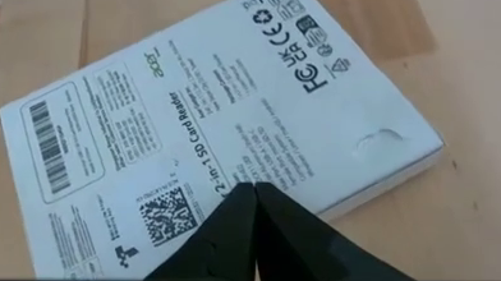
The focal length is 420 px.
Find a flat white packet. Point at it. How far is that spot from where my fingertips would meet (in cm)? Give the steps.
Where the fingertips would meet: pixel (259, 202), depth ≈ 11.0 cm
Flat white packet: pixel (219, 127), depth ≈ 12.1 cm
Forward = object depth - fingertip depth = 12.1 - 11.0 = 1.1 cm
Right of the fingertips ≈ -1.1 cm
Down from the fingertips ≈ -2.0 cm
Distance = √(forward² + right² + down²) = √(1.1² + (-1.1)² + (-2.0)²) = 2.5 cm
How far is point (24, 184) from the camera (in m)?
0.121
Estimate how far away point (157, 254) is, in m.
0.107
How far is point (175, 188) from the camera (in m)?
0.114
